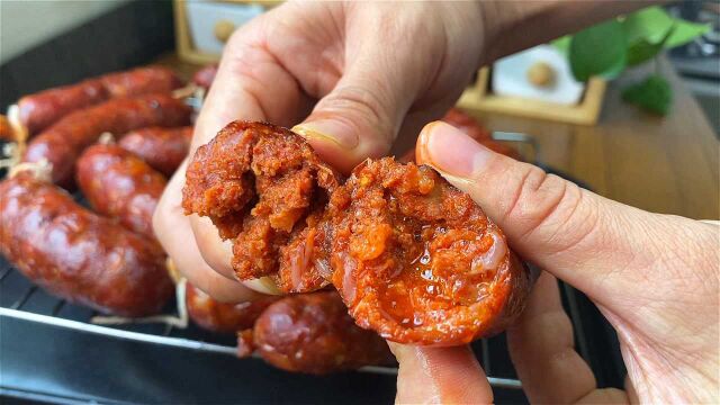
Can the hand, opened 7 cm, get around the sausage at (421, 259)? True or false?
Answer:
True
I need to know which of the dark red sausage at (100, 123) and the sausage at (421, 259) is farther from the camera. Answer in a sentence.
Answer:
That would be the dark red sausage.
